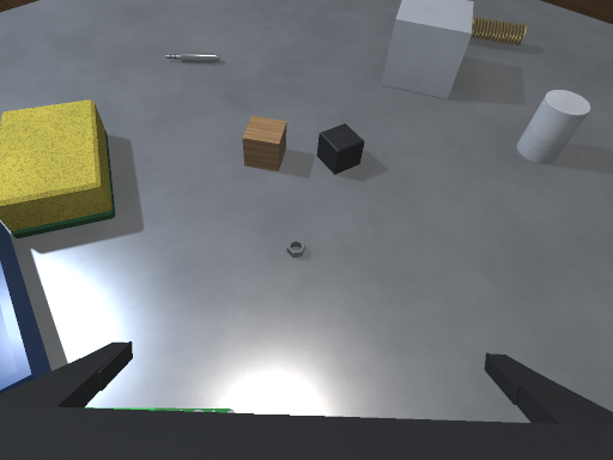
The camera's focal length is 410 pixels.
<question>Which is farther out, the cylinder at (552, 126) or the nut at (298, 244)?</question>
<answer>the cylinder</answer>
<question>Not the pixel distance, the real one: how far is the cube at (265, 143) from the sponge at (54, 169)?</question>
<answer>~12.5 centimeters</answer>
<question>What's the camera's distance to the spot at (299, 128)?</question>
<answer>~31.9 centimeters</answer>
<question>i need the depth for the plug at (196, 58)</question>
<answer>~36.3 centimeters</answer>
<question>Hey, which is nearer the camera, the sponge at (54, 169) or the block at (428, 46)?</question>
<answer>the sponge</answer>
<question>Tell me the distance from the viewpoint to the cube at (265, 143).</question>
<answer>~27.0 centimeters</answer>
<question>nearer the camera? the spot at (514, 140) or the spot at (565, 211)</question>
<answer>the spot at (565, 211)</answer>
